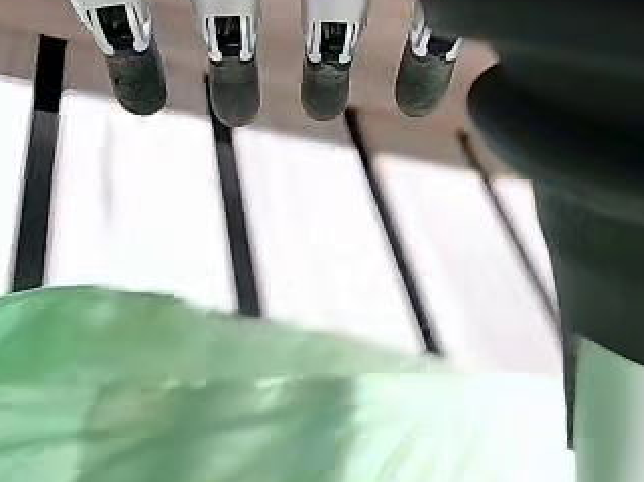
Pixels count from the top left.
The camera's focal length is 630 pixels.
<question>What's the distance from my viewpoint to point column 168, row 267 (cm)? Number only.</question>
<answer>25.3</answer>
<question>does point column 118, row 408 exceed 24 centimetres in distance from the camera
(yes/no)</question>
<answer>no</answer>
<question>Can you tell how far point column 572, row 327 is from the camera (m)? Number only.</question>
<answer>0.077</answer>
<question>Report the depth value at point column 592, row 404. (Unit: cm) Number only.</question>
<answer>8.0</answer>
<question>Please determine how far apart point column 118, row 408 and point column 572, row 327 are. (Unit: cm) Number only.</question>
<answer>14.9</answer>
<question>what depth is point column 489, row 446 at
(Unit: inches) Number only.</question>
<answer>8.5</answer>
